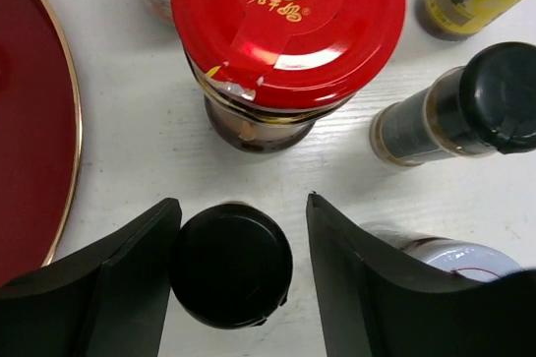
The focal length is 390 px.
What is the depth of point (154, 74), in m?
0.238
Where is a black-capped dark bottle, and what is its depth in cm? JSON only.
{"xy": [490, 108], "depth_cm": 13.6}
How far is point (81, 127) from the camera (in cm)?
20.8
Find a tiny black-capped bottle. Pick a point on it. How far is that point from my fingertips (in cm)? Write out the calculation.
Where the fingertips would meet: at (242, 206), depth ≈ 14.9 cm
Tiny black-capped bottle: at (231, 263), depth ≈ 12.3 cm
Forward = object depth - fingertip depth = 12.3 - 14.9 = -2.6 cm
Right of the fingertips ≈ -0.3 cm
Down from the fingertips ≈ 1.5 cm
Straight-line distance = √(forward² + right² + down²) = √((-2.6)² + (-0.3)² + 1.5²) = 3.0 cm
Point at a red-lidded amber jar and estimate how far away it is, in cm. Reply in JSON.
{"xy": [288, 5], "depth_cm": 10.4}
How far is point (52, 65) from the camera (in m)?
0.228
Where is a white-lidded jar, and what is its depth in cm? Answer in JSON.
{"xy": [450, 256], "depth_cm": 14.1}
